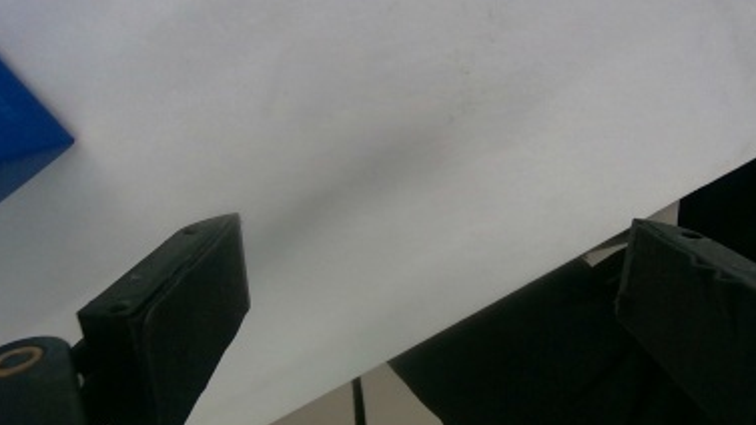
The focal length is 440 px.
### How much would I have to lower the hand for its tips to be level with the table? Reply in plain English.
The tool tip's height over the table is 5.5 cm.

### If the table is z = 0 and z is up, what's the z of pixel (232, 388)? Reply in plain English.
Relative to the table, the height of pixel (232, 388) is 0.0 cm.

